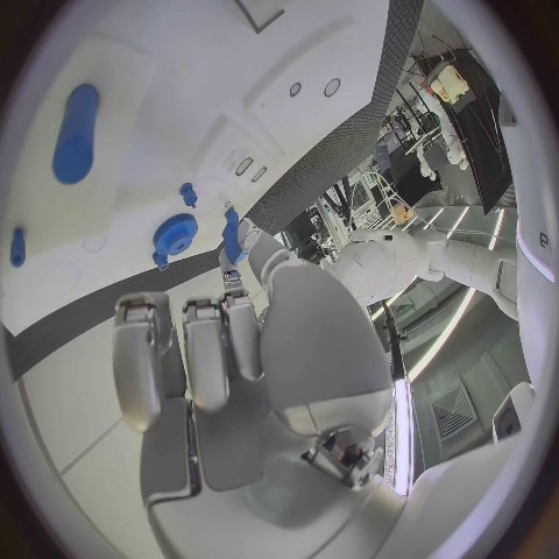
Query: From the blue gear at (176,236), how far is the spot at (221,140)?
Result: 11.0 cm
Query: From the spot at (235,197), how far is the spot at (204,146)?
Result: 11.4 cm
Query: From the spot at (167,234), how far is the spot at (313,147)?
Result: 25.2 cm
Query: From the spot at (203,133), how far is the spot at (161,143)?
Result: 3.5 cm
